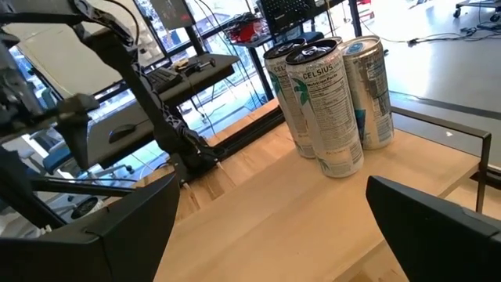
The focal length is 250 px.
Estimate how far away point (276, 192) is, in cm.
34.2
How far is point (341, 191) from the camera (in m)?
0.299
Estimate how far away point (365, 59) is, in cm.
25.9
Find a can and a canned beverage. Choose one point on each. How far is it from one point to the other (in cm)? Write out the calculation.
Can: at (315, 66), depth ≈ 23.5 cm
Canned beverage: at (275, 55), depth ≈ 29.5 cm
Difference across the image ≈ 4.5 cm
Depth difference = 29.5 - 23.5 = 6.0 cm
Distance = √(difference across the image² + depth difference²) = √(4.5² + 6.0²) = 7.5 cm
